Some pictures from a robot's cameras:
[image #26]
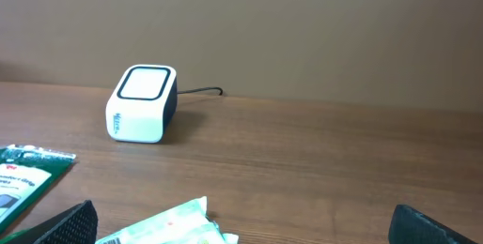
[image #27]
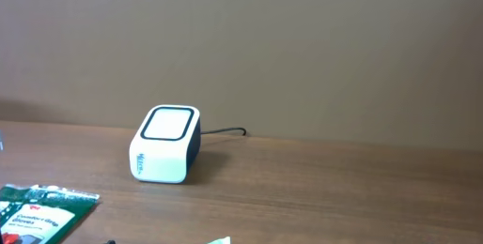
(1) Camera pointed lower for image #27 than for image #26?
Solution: No
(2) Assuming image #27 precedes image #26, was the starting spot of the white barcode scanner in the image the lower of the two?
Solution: Yes
